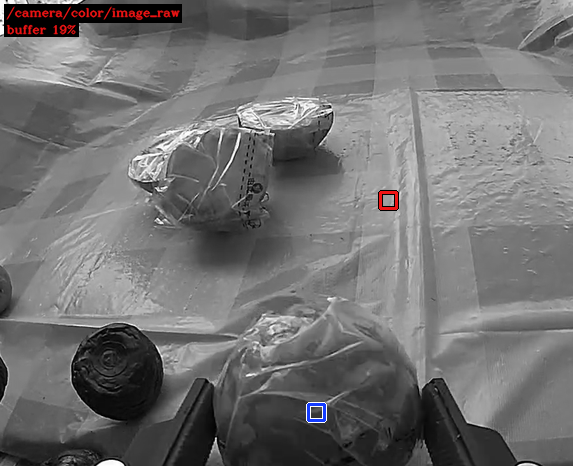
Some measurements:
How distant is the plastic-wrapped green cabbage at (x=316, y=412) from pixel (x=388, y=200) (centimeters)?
~15.8cm.
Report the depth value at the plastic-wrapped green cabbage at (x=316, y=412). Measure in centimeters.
~9.0cm.
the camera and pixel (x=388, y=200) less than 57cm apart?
Yep.
